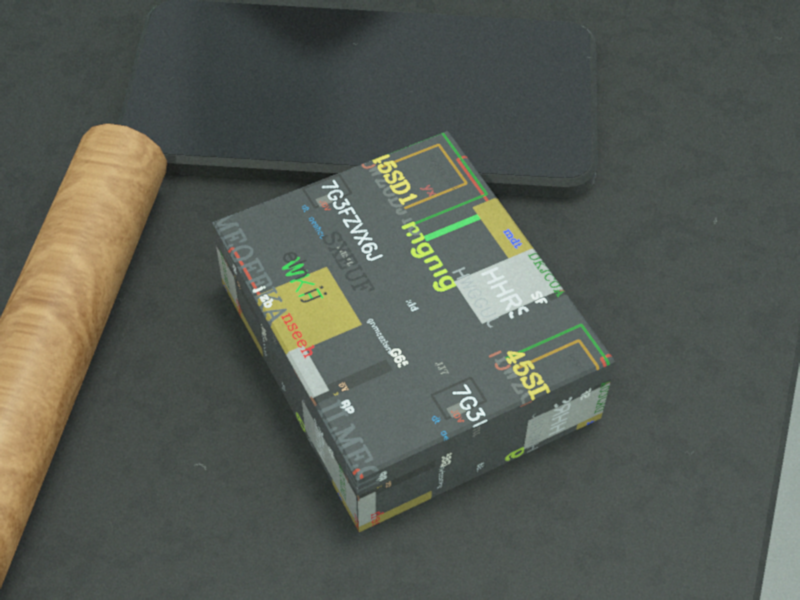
The distance from the camera to the box at pixel x=410, y=326 is 32.8 cm.
The camera sees the spot at x=708, y=329 at a depth of 36.3 cm.
From the spot at x=708, y=329 to the box at pixel x=410, y=326 it is 8.8 cm.
Of the spot at x=696, y=551 and the spot at x=273, y=12, the more remote from the camera is the spot at x=273, y=12.
Of the spot at x=398, y=356 and the spot at x=308, y=134, the one farther from the camera is the spot at x=308, y=134.
The spot at x=399, y=73 and the spot at x=696, y=551 are 17.0 cm apart.
The spot at x=399, y=73 sits 40.6 cm from the camera.
In this image, the depth of the spot at x=379, y=313 is roughly 33.0 cm.
